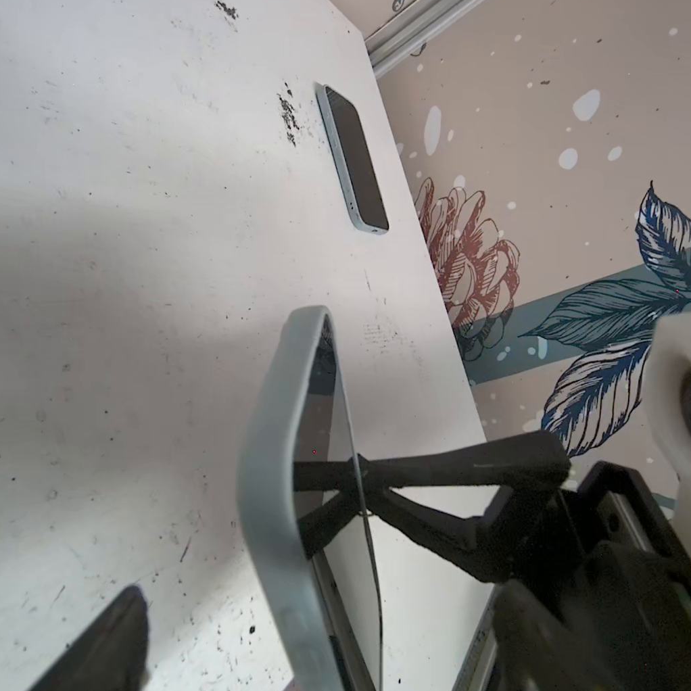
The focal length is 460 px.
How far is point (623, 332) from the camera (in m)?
0.577
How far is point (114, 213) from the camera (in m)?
0.237
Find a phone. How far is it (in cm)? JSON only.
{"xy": [360, 186], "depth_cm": 48.1}
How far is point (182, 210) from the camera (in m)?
0.277
